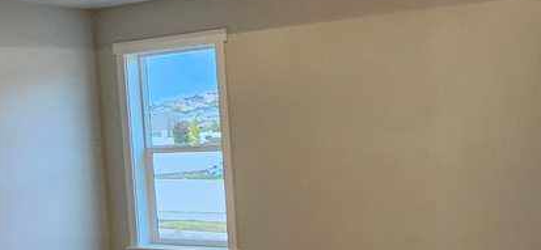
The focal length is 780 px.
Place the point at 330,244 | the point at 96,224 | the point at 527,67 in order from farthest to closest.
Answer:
the point at 96,224 → the point at 330,244 → the point at 527,67

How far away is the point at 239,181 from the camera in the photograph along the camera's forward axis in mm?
4990

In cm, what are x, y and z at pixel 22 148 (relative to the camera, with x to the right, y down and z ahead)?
(-158, 16, 523)

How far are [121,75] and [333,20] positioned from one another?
5.75 feet

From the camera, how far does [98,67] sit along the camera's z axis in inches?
224

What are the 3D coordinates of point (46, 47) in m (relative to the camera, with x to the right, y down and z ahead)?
(-1.47, -0.51, 5.39)

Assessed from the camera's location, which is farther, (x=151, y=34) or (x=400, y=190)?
(x=151, y=34)

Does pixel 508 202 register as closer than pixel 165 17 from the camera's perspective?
Yes

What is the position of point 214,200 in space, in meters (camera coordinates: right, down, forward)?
(-0.37, 0.51, 5.26)

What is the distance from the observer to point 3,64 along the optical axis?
514 cm

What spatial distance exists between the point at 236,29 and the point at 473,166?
68.6 inches

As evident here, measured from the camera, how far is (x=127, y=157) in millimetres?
5588

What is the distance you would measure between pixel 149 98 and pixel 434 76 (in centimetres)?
222

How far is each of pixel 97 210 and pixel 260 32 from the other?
6.03ft

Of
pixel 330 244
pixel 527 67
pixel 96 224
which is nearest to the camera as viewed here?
pixel 527 67

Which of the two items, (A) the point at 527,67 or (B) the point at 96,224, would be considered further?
(B) the point at 96,224

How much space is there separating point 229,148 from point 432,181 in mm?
1401

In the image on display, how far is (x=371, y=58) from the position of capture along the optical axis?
4392mm

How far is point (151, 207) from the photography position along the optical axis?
5610 millimetres

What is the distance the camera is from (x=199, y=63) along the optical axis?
5.23 metres

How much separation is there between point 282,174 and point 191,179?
32.5 inches

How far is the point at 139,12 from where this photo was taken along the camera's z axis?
5419mm

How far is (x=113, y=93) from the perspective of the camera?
18.5 ft
